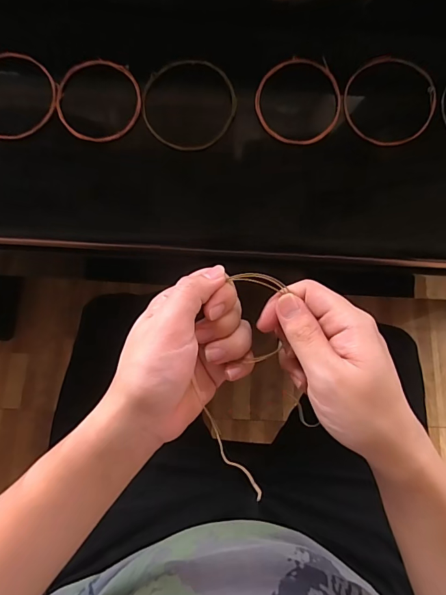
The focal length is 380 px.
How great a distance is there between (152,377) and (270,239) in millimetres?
1294

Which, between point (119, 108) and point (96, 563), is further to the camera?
point (119, 108)

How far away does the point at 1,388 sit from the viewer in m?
1.064

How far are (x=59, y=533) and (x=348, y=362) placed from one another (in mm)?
205

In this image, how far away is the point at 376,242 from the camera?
1238 mm

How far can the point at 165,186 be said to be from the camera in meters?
1.403

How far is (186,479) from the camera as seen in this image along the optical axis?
0.416m

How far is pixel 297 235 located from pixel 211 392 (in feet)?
4.022

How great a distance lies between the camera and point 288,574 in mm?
308

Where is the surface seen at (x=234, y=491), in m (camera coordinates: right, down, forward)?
(0.013, 0.215, 0.425)

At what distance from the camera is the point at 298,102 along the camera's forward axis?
58.36 inches

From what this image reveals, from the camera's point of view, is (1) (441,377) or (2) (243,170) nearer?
(1) (441,377)

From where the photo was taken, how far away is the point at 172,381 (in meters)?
0.219

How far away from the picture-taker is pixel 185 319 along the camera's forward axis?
0.225 m

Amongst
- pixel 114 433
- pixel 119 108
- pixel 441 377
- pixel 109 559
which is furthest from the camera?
pixel 119 108

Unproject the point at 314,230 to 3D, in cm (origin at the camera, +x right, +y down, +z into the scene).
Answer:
(32.8, -24.2, 138.2)

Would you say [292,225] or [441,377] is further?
[292,225]

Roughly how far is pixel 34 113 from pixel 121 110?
0.785ft

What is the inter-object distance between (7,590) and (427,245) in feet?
3.857

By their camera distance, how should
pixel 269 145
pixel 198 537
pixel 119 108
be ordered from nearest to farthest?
pixel 198 537
pixel 119 108
pixel 269 145

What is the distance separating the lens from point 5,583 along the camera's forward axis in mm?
222

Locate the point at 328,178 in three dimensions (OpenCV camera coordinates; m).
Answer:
(0.349, -0.392, 1.270)

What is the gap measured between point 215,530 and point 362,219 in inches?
43.64
